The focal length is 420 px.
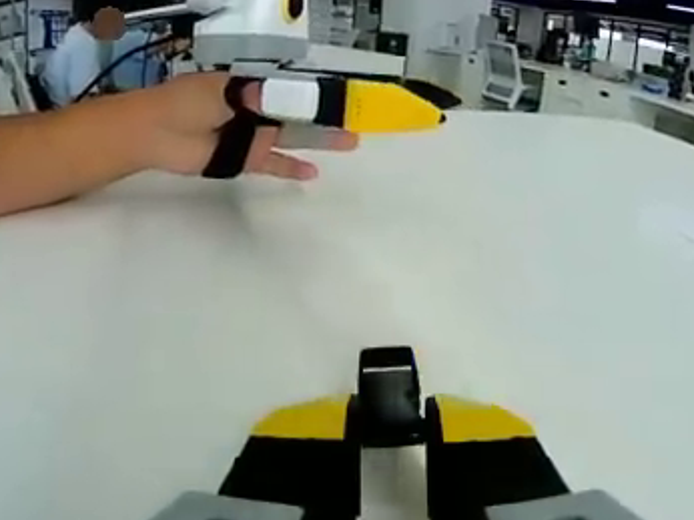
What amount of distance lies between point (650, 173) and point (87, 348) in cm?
61.7

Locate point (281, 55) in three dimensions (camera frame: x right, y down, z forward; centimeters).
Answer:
(-4.7, -13.7, 26.3)

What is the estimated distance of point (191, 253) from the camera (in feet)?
0.868

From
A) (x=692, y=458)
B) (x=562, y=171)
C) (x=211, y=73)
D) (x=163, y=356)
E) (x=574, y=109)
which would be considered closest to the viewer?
(x=692, y=458)

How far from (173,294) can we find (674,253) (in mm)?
357

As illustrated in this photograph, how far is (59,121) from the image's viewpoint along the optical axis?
265mm

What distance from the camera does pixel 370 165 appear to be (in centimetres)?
42.6

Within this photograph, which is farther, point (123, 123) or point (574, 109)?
point (574, 109)

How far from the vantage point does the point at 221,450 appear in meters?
0.144

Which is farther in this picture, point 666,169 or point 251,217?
point 666,169

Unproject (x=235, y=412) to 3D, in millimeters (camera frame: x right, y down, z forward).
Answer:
(-46, 62, 161)

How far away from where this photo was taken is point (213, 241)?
28.0 centimetres

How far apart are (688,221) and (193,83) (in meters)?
0.452

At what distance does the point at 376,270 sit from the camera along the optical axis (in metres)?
0.256

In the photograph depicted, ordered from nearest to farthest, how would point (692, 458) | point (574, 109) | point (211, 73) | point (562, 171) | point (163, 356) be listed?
point (692, 458) < point (163, 356) < point (211, 73) < point (562, 171) < point (574, 109)

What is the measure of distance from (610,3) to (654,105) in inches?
131.78

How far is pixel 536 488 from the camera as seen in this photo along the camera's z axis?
7.0cm

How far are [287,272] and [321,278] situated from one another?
0.021 m

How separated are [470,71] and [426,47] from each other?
959mm

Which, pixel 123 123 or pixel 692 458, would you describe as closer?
pixel 692 458

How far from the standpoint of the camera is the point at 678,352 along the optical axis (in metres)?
0.171

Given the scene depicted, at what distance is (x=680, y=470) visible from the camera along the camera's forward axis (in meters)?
0.112

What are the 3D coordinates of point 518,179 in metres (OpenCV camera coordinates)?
(0.174, -0.080, 0.403)
